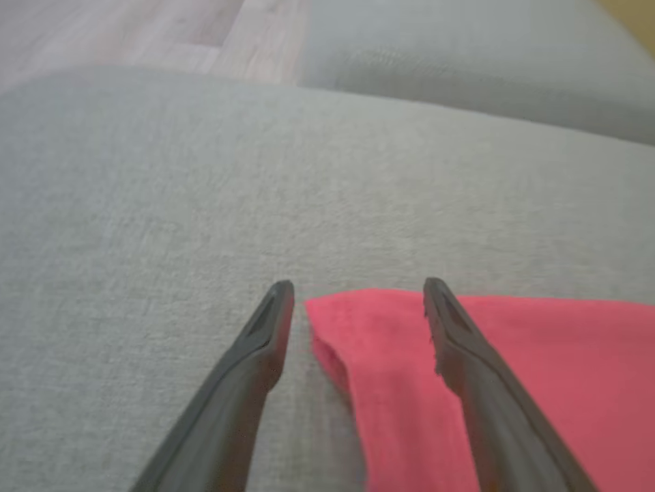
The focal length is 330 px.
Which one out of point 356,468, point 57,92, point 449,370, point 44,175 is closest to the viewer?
point 449,370

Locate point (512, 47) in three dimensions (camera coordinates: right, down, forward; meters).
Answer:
(0.233, -0.251, 0.405)

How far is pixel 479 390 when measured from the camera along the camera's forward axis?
0.215ft

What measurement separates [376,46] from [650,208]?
323 millimetres

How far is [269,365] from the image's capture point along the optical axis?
3.13 inches

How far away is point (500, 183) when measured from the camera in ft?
0.666

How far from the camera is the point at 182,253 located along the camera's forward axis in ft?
0.507

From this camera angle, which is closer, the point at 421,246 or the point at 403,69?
the point at 421,246

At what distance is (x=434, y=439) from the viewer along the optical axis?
4.31 inches

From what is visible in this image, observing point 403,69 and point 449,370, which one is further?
point 403,69

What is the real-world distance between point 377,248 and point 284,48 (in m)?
1.077

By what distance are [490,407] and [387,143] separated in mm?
187

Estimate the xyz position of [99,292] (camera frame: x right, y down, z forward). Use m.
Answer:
(-0.093, 0.019, 0.141)

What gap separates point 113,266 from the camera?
14.9 centimetres

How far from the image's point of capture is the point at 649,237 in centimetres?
18.5

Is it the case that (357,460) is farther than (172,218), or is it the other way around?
(172,218)

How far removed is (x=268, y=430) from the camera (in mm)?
113

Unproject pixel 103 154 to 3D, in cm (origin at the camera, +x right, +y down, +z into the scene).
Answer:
(-12.3, -5.0, 19.3)

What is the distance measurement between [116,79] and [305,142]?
147 millimetres

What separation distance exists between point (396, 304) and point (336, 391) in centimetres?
4.2

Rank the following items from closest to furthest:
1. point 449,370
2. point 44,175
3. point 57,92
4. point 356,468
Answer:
1. point 449,370
2. point 356,468
3. point 44,175
4. point 57,92

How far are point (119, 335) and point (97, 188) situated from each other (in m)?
0.086

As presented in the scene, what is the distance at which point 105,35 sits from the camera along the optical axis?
97.1 centimetres
